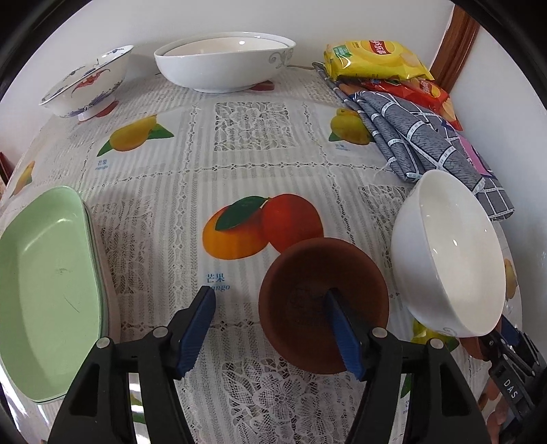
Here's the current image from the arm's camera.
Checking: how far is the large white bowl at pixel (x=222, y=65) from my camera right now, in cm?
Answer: Approx. 16.4 centimetres
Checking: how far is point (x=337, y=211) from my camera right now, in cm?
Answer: Approx. 15.7 centimetres
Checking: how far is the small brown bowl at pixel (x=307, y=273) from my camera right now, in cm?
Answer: Approx. 11.9 centimetres
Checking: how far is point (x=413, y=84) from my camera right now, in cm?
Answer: Approx. 23.3 centimetres
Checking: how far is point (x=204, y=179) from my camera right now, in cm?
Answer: Approx. 15.6 centimetres
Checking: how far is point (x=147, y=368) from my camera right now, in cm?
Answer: Approx. 5.2 centimetres
